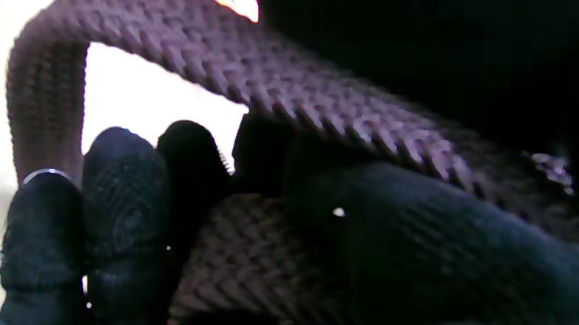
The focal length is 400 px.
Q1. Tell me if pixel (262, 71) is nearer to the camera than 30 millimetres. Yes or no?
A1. no

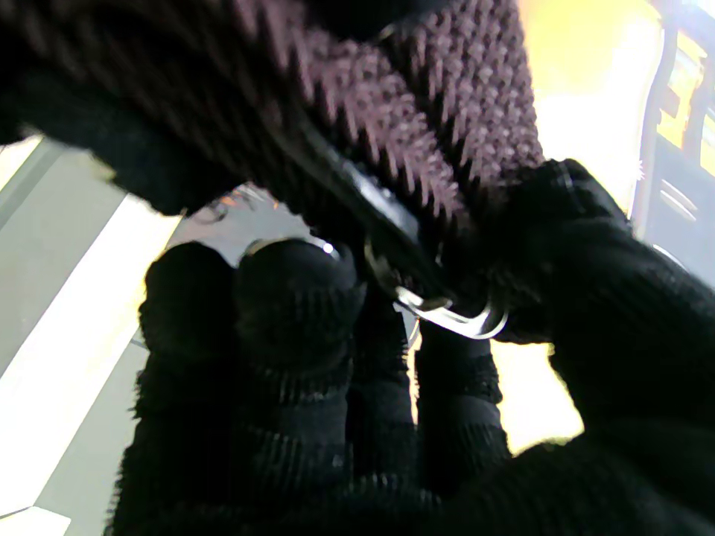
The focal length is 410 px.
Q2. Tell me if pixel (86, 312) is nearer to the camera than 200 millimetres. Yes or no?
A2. no

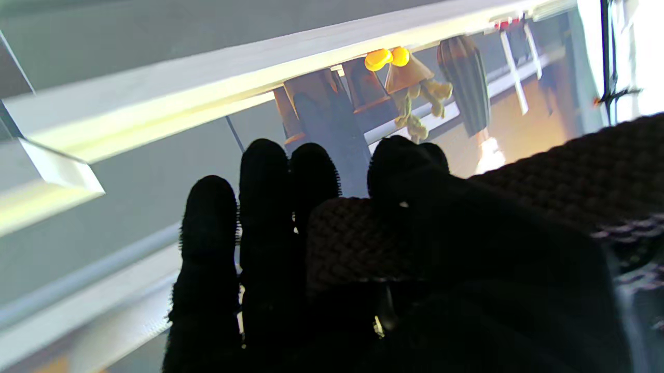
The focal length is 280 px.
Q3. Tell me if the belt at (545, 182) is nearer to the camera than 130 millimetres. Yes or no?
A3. yes

